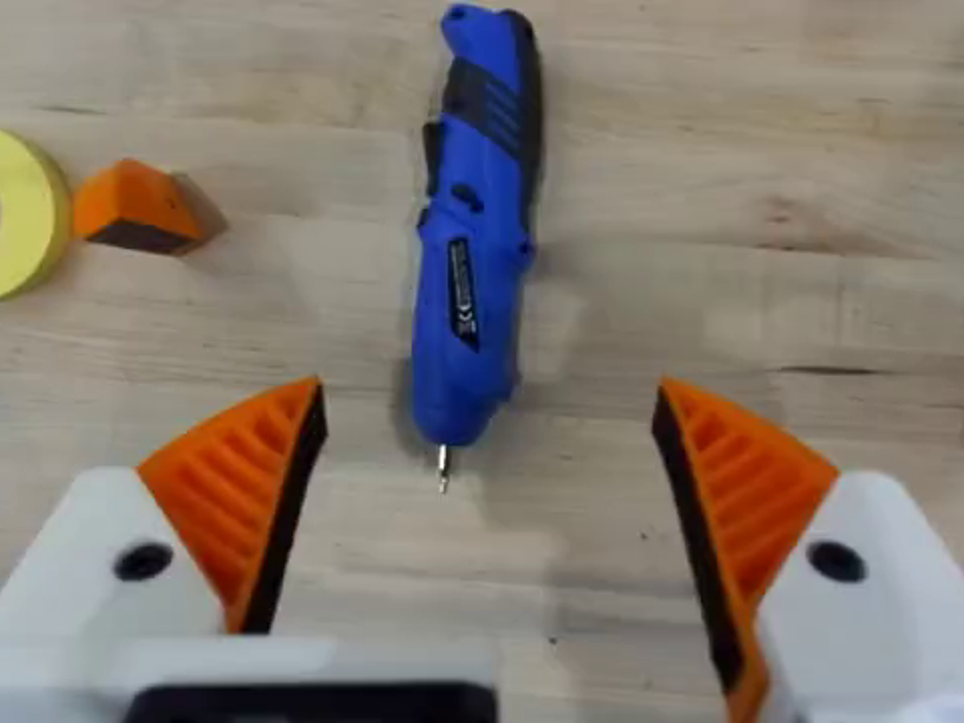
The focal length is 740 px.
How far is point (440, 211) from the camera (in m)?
0.335
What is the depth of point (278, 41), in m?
0.369
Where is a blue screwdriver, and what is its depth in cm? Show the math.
Position in the image: (485, 137)
Opposite edges: (423, 245), (533, 252)
Apparent size = √((533 − 423)² + (252 − 245)²) = 110 px
Actual size ≈ 5.2 cm
Depth = focal length × actual size ÷ apparent size = 740 × 5.2 ÷ 110 = 35.0 cm
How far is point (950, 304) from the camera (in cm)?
36.7
